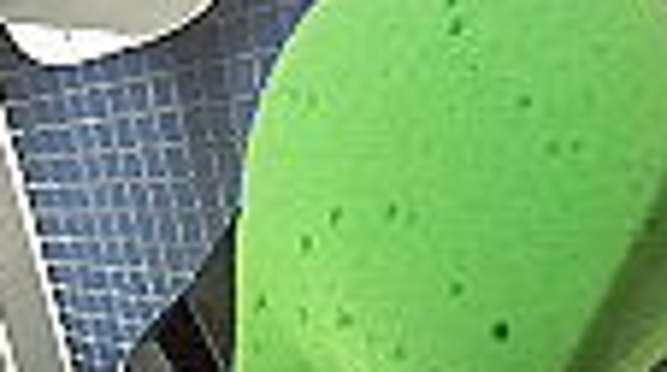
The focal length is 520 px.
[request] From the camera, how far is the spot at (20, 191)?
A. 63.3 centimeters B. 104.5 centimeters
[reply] B
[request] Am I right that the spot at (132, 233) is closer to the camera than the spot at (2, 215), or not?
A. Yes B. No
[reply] A
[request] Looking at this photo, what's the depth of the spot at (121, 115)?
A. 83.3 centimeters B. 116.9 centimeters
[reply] A
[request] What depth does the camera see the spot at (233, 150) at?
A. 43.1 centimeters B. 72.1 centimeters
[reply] B
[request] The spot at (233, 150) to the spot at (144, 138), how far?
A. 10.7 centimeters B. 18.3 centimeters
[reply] B
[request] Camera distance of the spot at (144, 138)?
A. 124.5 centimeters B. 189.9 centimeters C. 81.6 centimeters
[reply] C
